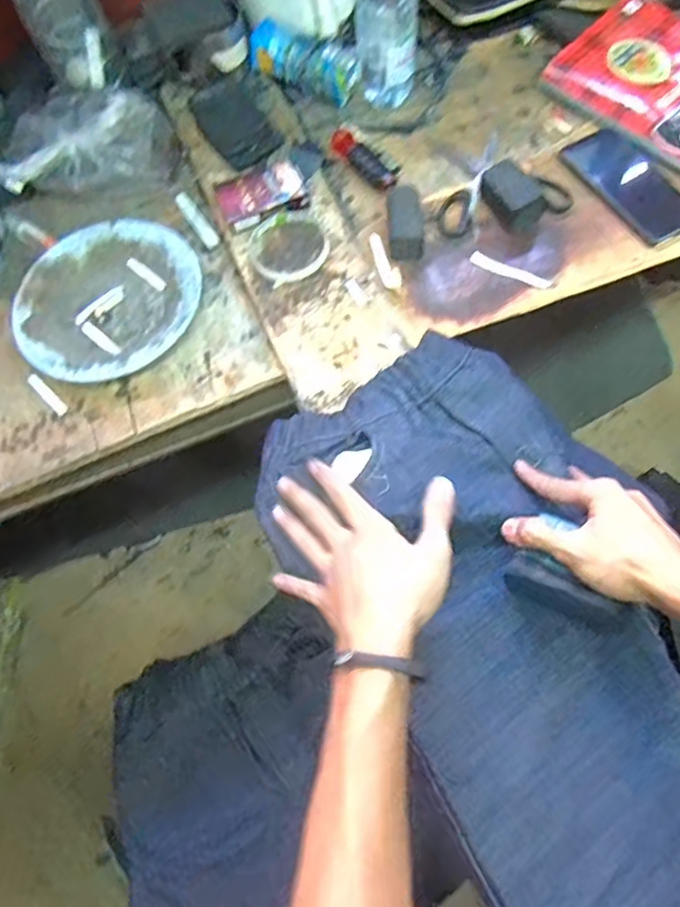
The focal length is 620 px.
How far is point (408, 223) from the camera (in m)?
0.657
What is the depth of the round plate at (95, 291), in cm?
66.3
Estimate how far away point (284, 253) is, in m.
0.672
